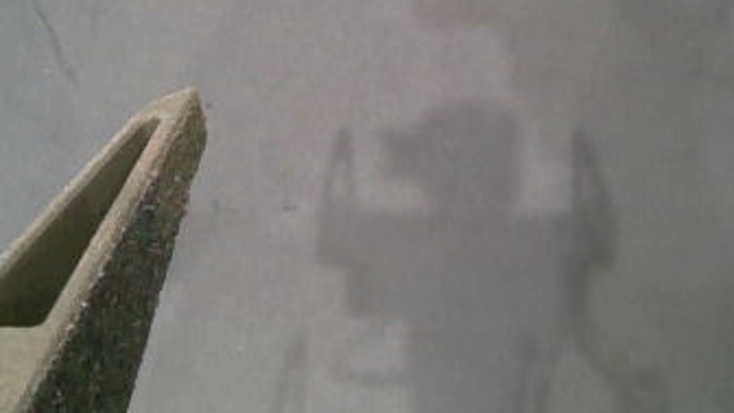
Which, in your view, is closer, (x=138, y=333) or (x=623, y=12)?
(x=138, y=333)

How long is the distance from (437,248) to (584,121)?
0.290 ft

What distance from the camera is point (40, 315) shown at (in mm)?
90

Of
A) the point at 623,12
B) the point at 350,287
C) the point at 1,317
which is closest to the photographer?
the point at 1,317

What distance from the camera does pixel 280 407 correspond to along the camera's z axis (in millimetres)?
348

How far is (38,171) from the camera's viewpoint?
0.344 metres

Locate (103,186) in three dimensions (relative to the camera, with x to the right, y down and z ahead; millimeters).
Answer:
(-36, -3, 101)

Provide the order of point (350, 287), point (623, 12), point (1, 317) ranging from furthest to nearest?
point (350, 287) > point (623, 12) > point (1, 317)

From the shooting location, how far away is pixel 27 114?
0.341 m

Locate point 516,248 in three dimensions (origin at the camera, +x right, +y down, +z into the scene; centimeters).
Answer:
(6.9, 1.9, 32.5)

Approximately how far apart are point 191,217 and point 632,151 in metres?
0.206

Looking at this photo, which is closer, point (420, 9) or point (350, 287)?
point (420, 9)

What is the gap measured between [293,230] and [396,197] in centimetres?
5.0

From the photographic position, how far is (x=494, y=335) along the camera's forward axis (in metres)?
0.332

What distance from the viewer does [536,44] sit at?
0.311 meters

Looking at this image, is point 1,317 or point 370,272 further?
point 370,272

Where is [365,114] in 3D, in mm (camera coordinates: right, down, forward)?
(0, -42, 324)

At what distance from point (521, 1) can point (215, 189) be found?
0.165m

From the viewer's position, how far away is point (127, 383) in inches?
3.84

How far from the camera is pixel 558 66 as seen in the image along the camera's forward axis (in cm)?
31.2

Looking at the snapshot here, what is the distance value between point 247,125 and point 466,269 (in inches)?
4.76

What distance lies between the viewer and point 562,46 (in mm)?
310

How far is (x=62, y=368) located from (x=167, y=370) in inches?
11.29
